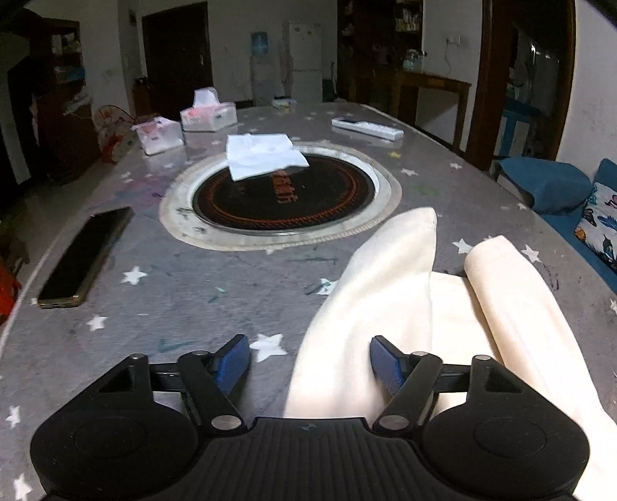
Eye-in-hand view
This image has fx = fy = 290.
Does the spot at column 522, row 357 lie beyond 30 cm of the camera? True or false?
False.
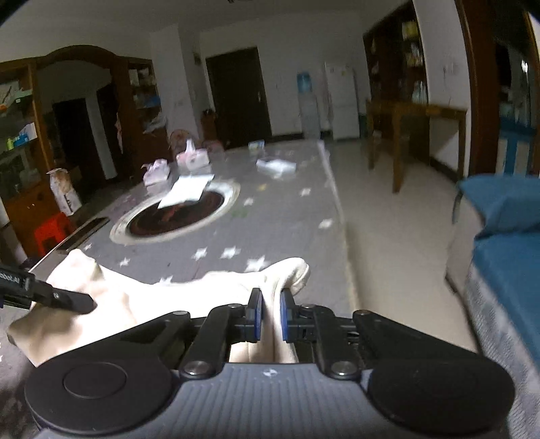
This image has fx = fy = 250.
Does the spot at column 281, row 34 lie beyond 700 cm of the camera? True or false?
False.
